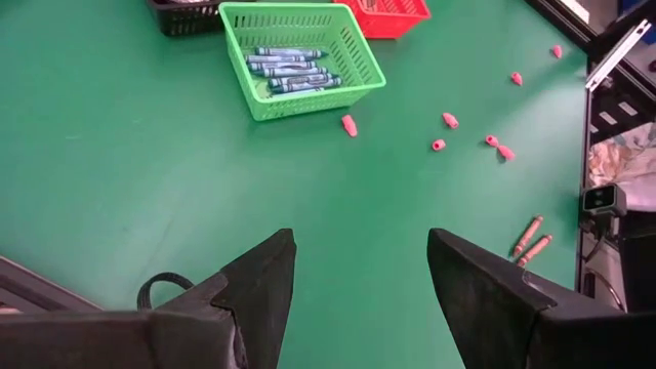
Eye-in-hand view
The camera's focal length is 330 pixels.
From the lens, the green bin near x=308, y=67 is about 39.6cm away.
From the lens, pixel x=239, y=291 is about 6.5cm away.
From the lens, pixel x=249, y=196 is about 32.6cm away.
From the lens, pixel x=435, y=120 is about 46.9cm away.
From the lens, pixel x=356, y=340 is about 32.0cm away.
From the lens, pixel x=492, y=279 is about 7.0cm away.
